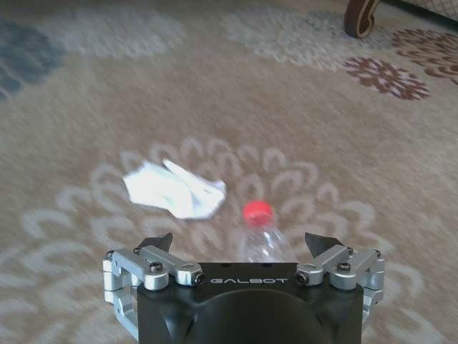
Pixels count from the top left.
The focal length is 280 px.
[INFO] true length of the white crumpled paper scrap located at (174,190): 12.5 cm
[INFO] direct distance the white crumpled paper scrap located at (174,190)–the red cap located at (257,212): 10.3 cm
